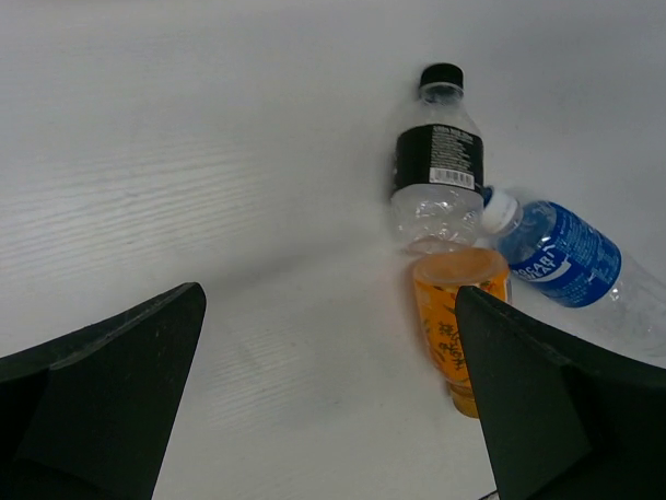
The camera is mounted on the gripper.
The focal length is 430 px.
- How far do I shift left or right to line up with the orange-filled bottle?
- right: 2.6 in
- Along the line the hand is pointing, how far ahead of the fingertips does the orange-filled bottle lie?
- 3.1 in
